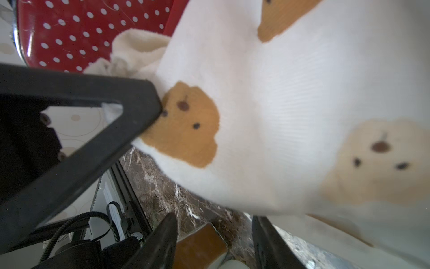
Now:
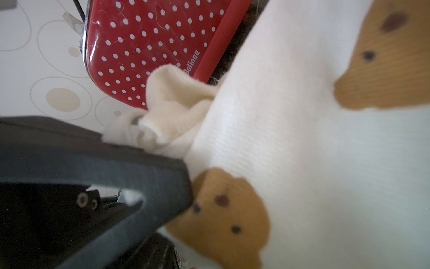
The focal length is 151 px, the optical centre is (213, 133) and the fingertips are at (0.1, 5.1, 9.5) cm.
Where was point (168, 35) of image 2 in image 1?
[119, 17]
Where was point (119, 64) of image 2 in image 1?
[66, 52]
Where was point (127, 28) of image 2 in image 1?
[68, 9]
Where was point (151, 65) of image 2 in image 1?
[104, 50]
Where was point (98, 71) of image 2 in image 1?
[39, 61]
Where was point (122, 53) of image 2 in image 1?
[67, 38]
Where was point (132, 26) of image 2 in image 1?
[73, 6]
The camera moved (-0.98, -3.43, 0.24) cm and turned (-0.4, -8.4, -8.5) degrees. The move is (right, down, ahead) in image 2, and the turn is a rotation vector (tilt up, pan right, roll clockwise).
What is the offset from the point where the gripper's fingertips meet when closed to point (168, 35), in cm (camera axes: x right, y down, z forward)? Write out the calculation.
Match in image 1: (119, 17)
Lens distortion: small
Without the rotation = (119, 17) rotated by (0.4, 8.4, 8.5) degrees = (163, 13)
Parallax in y = 13 − 35 = -22 px
Pixels from centre = 13 − 133 = -120 px
Depth = (focal length × move down − pixels from centre × move ahead) / parallax = (151 × (-3.43) − (-120) × 0.24) / (-22) = (-517.93 − (-28.8)) / (-22) = -489.13 / (-22) = 22.2 cm
Right of the camera ≈ -6.7 cm
Down from the camera ≈ -13.4 cm
Offset = (right, down, depth) − fingertips = (-6.7, -13.4, 22.2) − (0.1, 5.1, 9.5) = (-6.8, -18.5, 12.7) cm
Between the fingers? no
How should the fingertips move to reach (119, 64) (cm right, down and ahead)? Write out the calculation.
Match in image 1: (66, 52)
Lens distortion: small
Without the rotation = (66, 52) rotated by (0.4, 8.4, 8.5) degrees = (115, 43)
Parallax in y = 43 − 64 = -21 px
Pixels from centre = 43 − 133 = -90 px
Depth = (focal length × move down − pixels from centre × move ahead) / parallax = (151 × (-3.43) − (-90) × 0.24) / (-21) = (-517.93 − (-21.6)) / (-21) = -496.33 / (-21) = 23.6 cm
Right of the camera ≈ -14.7 cm
Down from the camera ≈ -10.1 cm
Offset = (right, down, depth) − fingertips = (-14.7, -10.1, 23.6) − (0.1, 5.1, 9.5) = (-14.8, -15.2, 14.1) cm
Between the fingers? no
